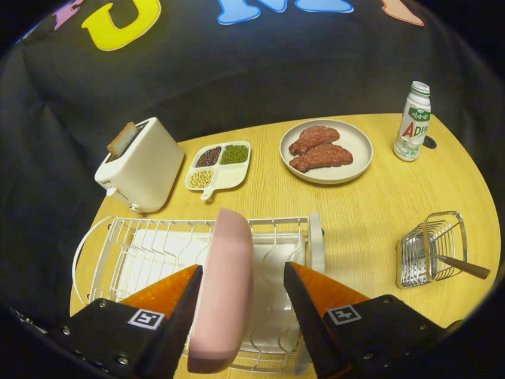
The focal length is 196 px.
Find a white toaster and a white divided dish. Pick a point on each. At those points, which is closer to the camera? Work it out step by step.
White toaster: at (142, 168), depth: about 35.8 cm
White divided dish: at (218, 169), depth: about 42.7 cm
Comparison: 35.8 < 42.7
Closer: white toaster
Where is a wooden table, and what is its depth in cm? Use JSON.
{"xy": [375, 206], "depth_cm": 27.1}
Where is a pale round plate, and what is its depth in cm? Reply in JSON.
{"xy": [326, 151], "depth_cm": 36.2}
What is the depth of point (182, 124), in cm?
55.6
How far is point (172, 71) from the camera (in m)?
0.412
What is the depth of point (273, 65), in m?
0.393
